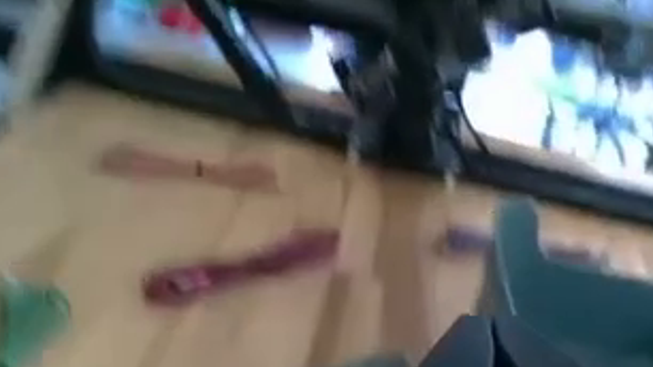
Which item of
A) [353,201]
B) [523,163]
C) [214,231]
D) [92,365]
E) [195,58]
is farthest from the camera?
[195,58]

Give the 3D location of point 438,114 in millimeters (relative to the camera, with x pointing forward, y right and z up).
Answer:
(739, 122, 74)

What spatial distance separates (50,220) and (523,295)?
35.7 centimetres

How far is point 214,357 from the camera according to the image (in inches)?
17.72

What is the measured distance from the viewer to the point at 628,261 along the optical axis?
0.660 metres

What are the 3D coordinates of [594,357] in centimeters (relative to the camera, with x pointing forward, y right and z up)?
(50.3, 20.6, -13.4)

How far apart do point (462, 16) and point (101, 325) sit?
356 millimetres

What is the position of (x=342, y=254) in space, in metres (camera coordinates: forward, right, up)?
(0.579, 0.015, -0.060)

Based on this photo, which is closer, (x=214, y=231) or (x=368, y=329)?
(x=368, y=329)

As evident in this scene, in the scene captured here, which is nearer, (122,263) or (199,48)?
(122,263)

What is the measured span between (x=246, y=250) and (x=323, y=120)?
244mm

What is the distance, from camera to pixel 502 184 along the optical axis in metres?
0.743

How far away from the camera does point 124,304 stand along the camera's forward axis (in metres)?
0.481

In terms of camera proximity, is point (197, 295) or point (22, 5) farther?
point (22, 5)

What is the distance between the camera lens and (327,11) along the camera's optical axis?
40.44 inches

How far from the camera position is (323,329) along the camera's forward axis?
49.3cm

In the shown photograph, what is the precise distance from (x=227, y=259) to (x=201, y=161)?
144 mm

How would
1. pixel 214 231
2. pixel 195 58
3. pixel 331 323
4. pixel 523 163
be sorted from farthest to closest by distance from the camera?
pixel 195 58 → pixel 523 163 → pixel 214 231 → pixel 331 323

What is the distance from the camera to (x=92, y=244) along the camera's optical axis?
0.531m

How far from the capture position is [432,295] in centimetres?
55.3

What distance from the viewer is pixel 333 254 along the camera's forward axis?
1.890 feet

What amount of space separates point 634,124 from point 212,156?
2.656 meters

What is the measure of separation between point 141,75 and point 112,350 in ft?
1.337
